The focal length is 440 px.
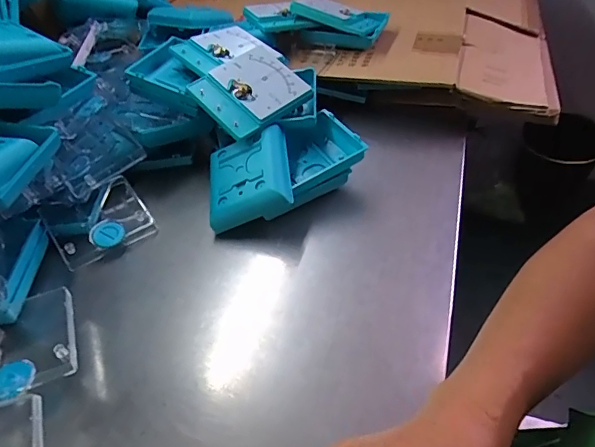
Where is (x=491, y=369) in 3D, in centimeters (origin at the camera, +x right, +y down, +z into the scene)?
(11.2, 8.4, 25.7)

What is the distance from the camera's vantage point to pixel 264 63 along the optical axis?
20.71 inches

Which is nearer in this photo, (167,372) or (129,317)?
(167,372)

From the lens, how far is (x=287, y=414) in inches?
13.15

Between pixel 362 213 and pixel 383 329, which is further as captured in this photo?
pixel 362 213

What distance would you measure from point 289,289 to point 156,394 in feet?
0.46

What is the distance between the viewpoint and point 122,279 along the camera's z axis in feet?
1.46

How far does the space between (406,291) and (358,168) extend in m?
0.17

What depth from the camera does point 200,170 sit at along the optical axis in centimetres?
56.4

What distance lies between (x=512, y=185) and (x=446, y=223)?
107.3 cm

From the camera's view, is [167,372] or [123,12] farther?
[123,12]

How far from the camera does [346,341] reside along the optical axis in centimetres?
36.9

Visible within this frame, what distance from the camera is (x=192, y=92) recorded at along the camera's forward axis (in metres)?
0.50

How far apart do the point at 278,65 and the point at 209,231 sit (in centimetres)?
21.4

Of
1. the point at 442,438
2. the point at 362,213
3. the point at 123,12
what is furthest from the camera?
the point at 123,12

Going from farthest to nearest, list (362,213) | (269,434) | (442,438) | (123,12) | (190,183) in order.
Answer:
(123,12), (190,183), (362,213), (269,434), (442,438)

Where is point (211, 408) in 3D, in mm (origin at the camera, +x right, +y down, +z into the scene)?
(-66, 142, 342)

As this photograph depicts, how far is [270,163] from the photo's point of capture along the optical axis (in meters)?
0.46

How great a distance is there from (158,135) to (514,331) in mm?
416

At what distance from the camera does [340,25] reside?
611mm

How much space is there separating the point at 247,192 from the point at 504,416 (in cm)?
30.2

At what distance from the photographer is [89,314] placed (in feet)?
1.38

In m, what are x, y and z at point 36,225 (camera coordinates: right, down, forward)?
(-0.273, 0.002, 0.464)
